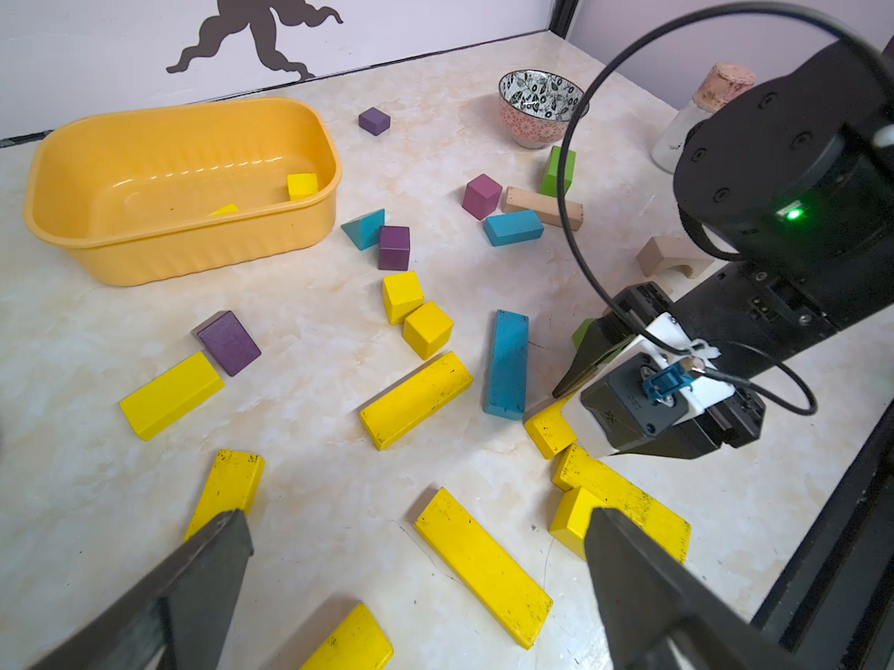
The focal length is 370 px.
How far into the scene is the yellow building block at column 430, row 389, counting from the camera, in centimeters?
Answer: 29.4 centimeters
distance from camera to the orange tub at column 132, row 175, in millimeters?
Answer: 386 millimeters
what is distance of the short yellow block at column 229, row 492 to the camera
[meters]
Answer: 0.242 meters
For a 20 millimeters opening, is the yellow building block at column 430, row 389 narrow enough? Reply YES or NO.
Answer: NO
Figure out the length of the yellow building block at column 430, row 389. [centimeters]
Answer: 9.1 centimeters
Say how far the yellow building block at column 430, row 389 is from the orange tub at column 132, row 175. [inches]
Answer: 14.6 inches
